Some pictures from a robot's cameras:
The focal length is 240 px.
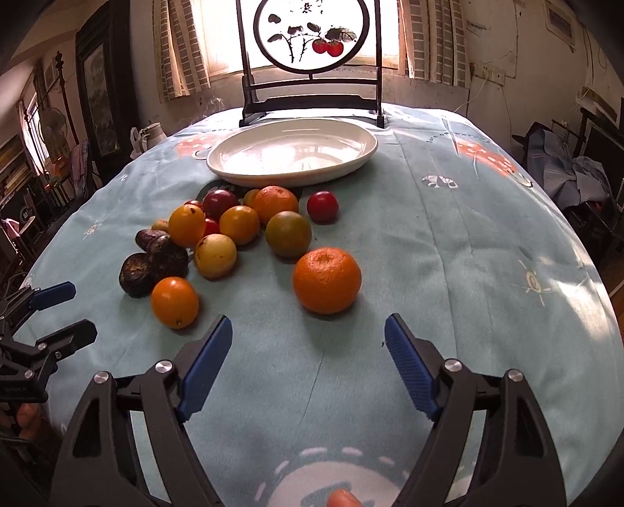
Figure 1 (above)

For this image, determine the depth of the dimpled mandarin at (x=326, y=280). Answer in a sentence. The distance from the camera to the dimpled mandarin at (x=326, y=280) is 14 cm.
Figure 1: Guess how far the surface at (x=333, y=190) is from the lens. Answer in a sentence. Seen from the camera, the surface at (x=333, y=190) lies at a depth of 27 cm.
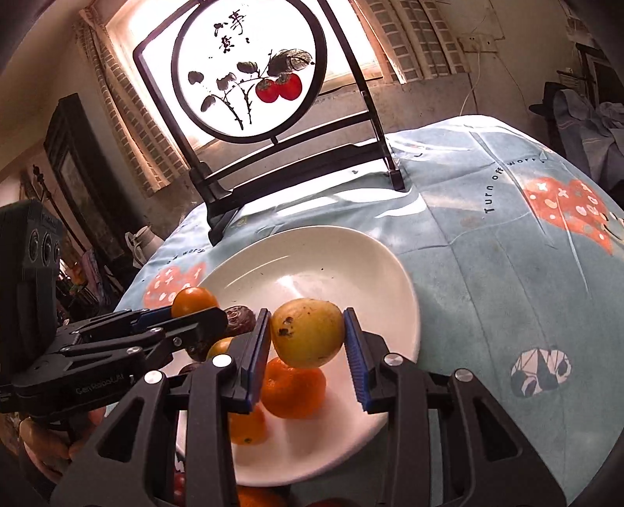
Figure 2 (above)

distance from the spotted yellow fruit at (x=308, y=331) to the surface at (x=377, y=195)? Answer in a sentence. The Euclidean distance from the spotted yellow fruit at (x=308, y=331) to the surface at (x=377, y=195) measures 28 cm.
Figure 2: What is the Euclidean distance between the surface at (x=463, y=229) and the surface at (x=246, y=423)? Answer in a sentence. The vector from the surface at (x=463, y=229) to the surface at (x=246, y=423) has a length of 25 cm.
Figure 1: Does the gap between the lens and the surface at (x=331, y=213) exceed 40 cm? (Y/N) N
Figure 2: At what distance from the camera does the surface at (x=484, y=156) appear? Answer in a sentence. The camera is separated from the surface at (x=484, y=156) by 27 cm.
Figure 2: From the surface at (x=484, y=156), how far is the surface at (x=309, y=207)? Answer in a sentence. In the real scene, the surface at (x=484, y=156) and the surface at (x=309, y=207) are separated by 29 cm, point to point.
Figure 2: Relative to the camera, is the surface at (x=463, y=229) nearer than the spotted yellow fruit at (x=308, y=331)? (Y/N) N
